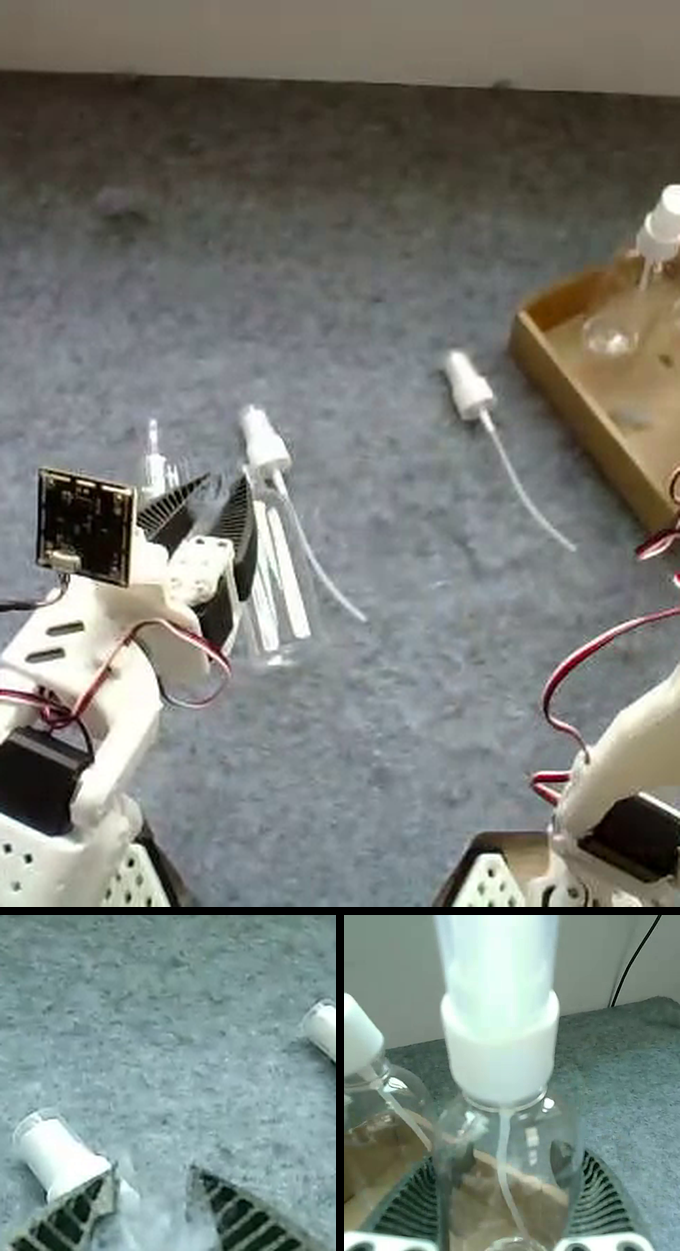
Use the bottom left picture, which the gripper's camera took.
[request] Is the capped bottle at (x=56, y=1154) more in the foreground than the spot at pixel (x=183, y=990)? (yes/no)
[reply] Yes.
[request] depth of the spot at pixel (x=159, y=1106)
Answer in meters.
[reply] 0.263 m.
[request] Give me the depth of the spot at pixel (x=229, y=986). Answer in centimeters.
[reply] 31.7 cm.
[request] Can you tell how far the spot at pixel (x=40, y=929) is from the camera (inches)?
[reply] 12.5 in.
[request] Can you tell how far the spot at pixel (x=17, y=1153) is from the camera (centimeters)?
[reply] 23.7 cm.
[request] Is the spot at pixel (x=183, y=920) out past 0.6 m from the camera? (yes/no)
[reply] No.
